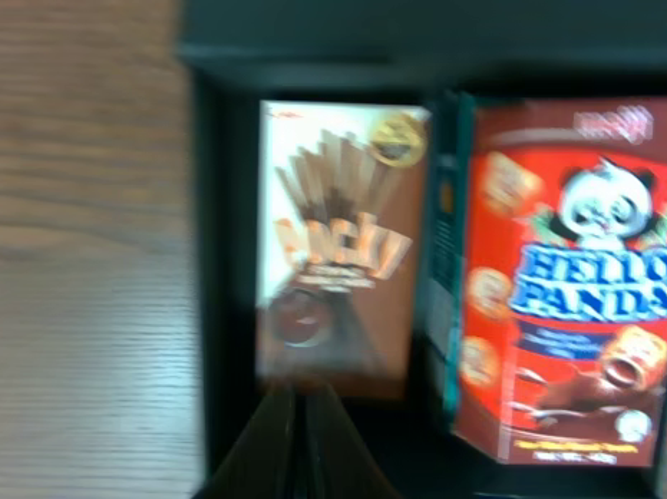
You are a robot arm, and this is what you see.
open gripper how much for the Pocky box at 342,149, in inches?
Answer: The Pocky box at 342,149: about 3.1 inches.
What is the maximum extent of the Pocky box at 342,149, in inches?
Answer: 5.5 inches, roughly.
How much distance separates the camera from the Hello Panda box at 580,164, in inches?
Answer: About 6.4 inches.
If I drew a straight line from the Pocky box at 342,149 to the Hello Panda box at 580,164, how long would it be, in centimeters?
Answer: 10.0 centimeters
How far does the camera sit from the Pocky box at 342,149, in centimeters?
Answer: Looks like 22.2 centimeters.
